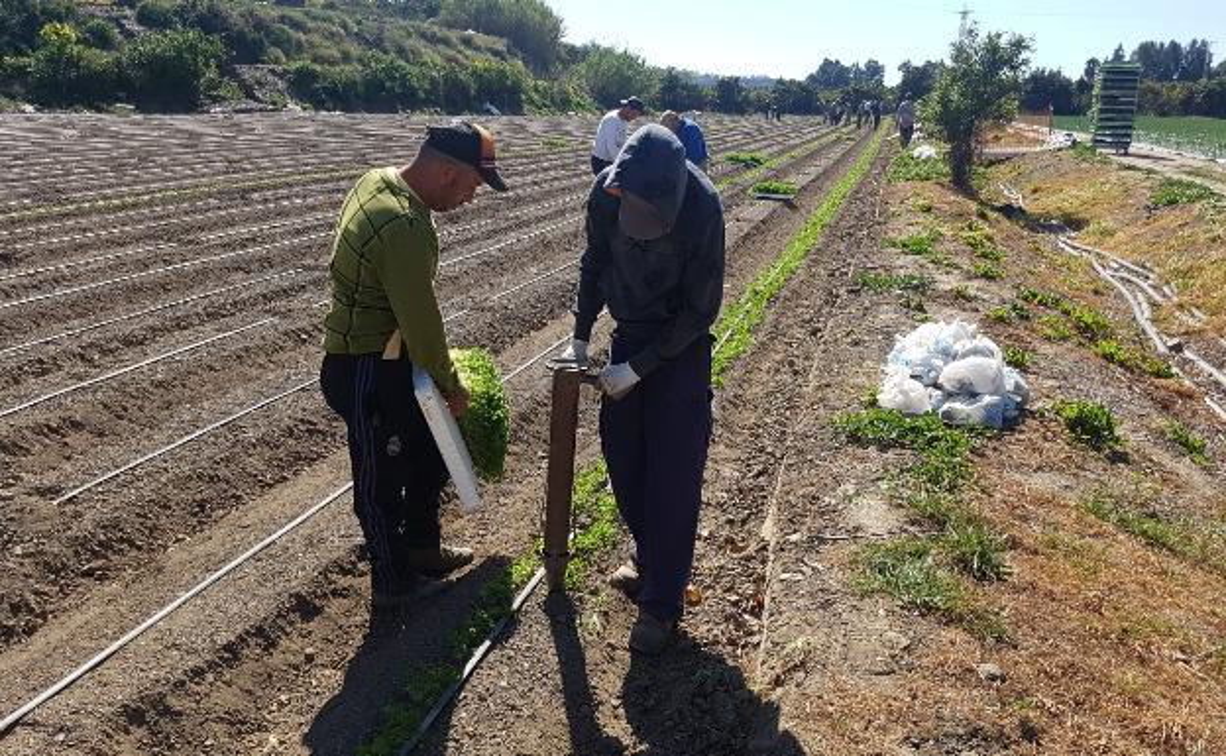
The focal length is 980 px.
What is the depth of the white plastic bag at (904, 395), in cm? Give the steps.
Opposite edges: (877, 394), (931, 394)
Actual size: about 34.9 cm
Apparent size = 931 - 877 = 54 px
Depth = focal length * actual size / apparent size = 980 * 34.9 / 54 = 633.4 cm
